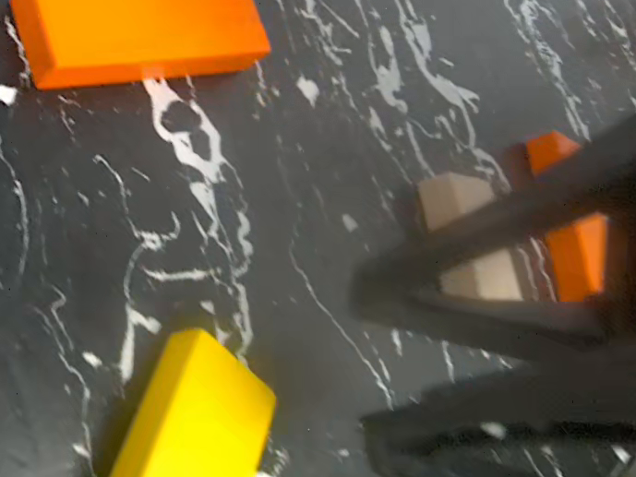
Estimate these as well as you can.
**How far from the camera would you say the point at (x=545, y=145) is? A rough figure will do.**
38 centimetres

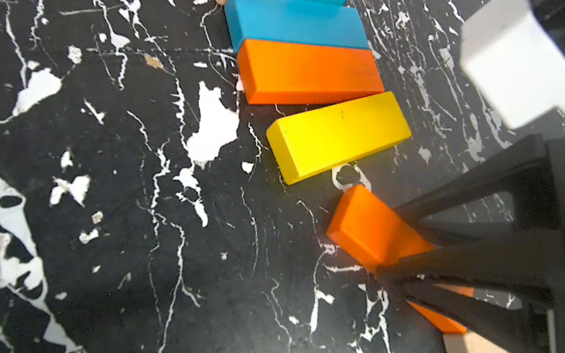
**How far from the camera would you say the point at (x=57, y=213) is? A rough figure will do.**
13 centimetres

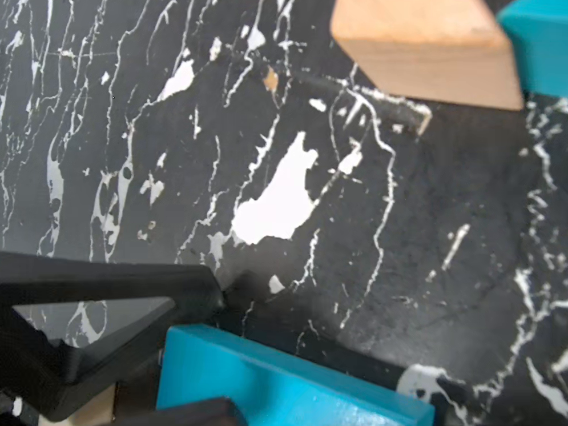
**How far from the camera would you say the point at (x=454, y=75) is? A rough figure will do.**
8 centimetres

